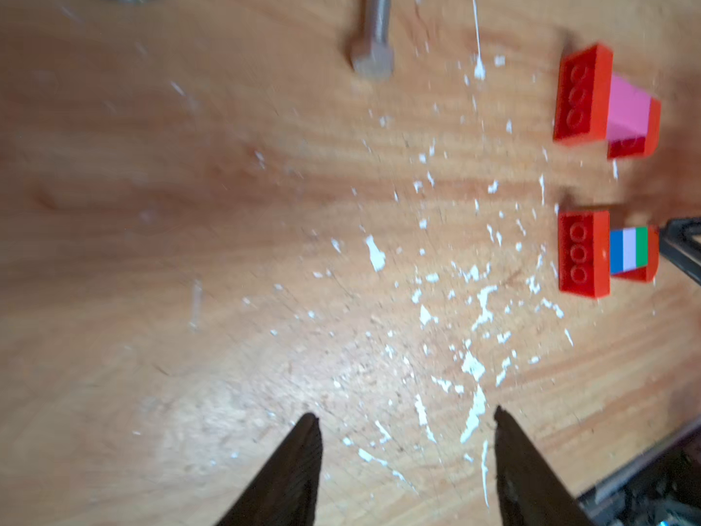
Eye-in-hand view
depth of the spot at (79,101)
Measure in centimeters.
Around 14.5 cm
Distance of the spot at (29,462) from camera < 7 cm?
No
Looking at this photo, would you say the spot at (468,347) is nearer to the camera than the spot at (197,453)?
No
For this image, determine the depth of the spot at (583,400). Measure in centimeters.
Around 28.1 cm
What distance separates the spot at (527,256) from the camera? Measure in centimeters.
Around 23.8 cm
